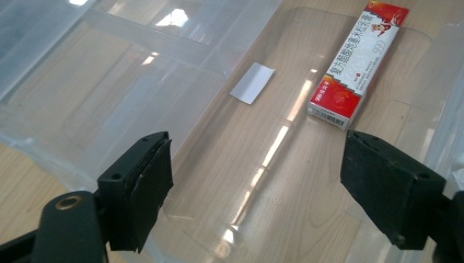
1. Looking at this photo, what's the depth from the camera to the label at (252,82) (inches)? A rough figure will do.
11 inches
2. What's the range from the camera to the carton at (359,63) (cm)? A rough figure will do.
23 centimeters
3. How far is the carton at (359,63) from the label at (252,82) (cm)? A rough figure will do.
11 centimeters
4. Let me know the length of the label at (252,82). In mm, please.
51 millimeters
